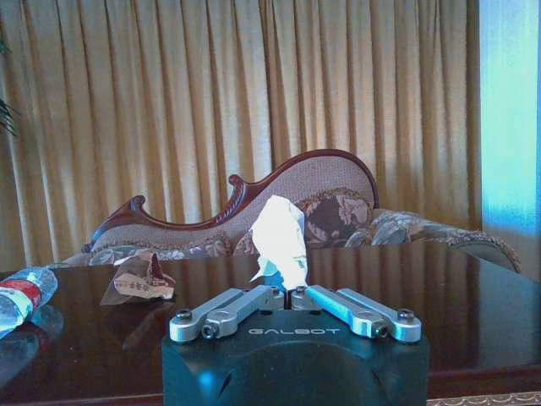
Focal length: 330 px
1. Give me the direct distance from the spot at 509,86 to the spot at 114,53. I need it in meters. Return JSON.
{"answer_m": 2.50}
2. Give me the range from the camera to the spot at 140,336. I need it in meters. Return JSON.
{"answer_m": 0.39}
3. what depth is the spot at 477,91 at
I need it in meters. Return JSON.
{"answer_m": 2.40}
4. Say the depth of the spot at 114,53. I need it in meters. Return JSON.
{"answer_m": 2.33}
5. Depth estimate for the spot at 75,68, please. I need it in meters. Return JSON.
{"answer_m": 2.32}
